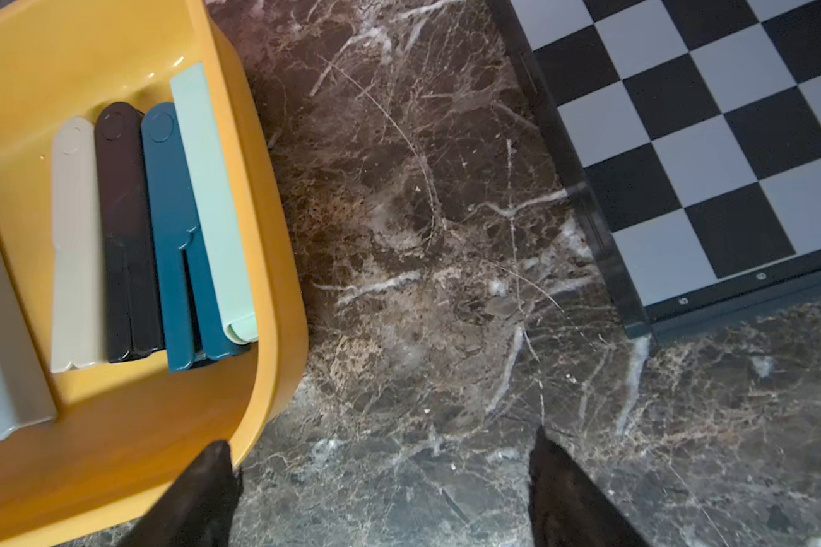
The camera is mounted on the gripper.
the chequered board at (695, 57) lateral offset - right: 130 mm
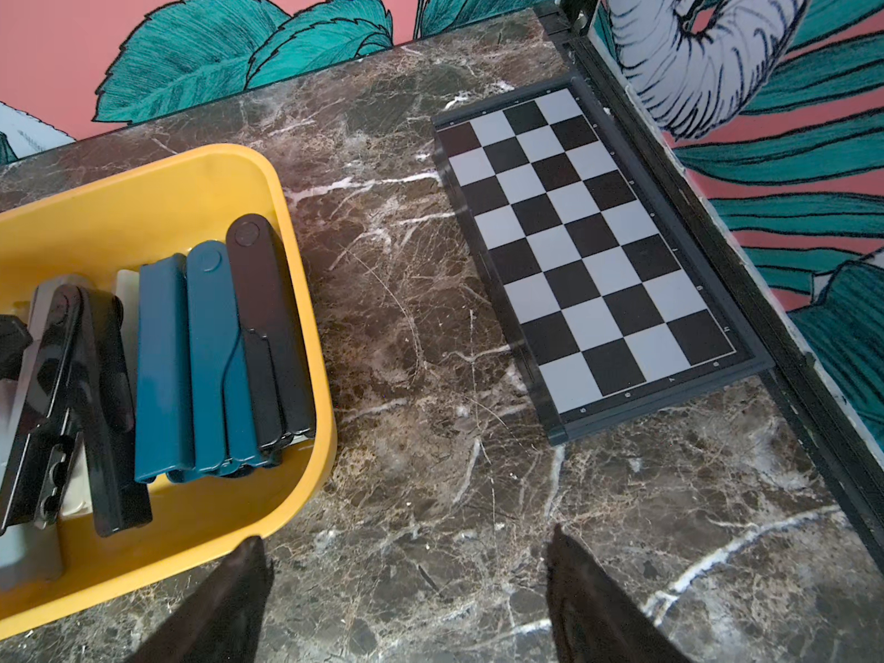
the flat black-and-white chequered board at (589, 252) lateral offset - right: 123 mm
